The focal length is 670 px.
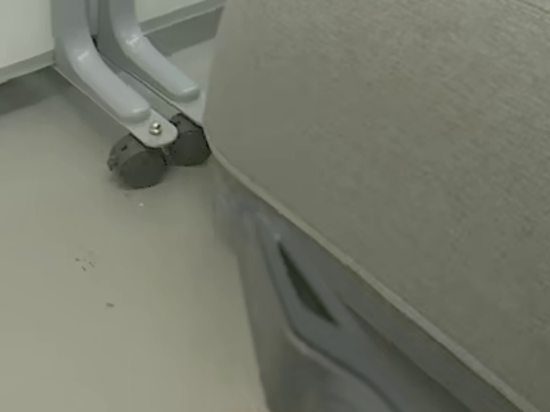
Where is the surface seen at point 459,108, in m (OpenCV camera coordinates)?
(0.101, -0.056, 0.422)

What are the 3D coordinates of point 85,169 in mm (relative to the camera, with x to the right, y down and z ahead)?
(-205, -40, 721)

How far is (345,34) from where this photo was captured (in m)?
0.460

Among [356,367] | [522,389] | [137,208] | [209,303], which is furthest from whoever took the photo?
[137,208]

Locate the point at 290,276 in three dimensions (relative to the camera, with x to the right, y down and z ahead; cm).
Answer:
(0.2, 1.0, 9.9)

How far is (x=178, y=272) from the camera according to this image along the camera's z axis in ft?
2.114

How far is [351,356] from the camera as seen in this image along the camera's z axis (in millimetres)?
87

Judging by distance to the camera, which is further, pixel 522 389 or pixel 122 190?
pixel 122 190

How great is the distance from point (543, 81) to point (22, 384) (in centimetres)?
42.6

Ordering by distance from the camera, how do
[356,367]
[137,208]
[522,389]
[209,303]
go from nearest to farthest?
[356,367] → [522,389] → [209,303] → [137,208]

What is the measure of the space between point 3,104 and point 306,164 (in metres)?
0.445

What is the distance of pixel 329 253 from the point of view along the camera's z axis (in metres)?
0.533

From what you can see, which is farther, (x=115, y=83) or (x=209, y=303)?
(x=115, y=83)

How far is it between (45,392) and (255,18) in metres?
0.343

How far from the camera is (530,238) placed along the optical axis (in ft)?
1.371

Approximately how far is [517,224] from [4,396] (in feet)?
1.281

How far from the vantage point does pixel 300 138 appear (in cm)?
51.5

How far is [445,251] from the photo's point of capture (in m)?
0.462

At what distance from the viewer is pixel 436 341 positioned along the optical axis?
1.677 feet

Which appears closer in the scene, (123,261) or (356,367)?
(356,367)

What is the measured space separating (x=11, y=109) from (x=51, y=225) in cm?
20.4

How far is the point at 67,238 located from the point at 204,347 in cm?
17.8

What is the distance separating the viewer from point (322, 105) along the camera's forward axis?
48.7cm
